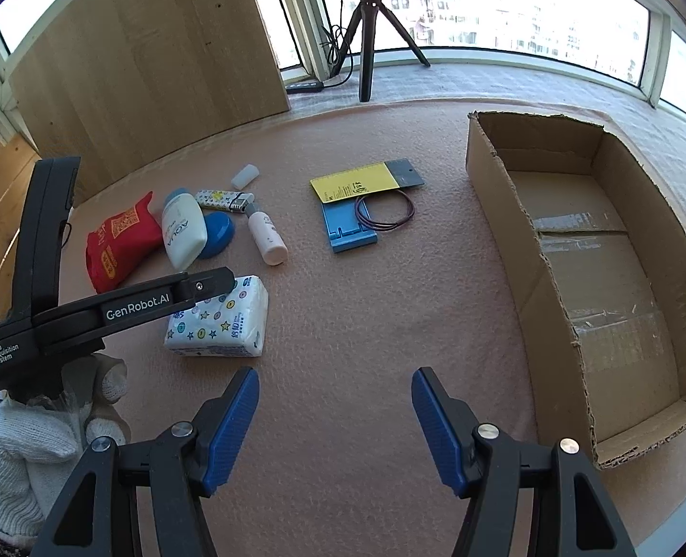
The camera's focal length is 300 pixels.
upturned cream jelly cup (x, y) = Not in frame
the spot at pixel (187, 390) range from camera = 18.9 centimetres
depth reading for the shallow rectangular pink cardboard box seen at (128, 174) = Not in view
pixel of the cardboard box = (500, 202)
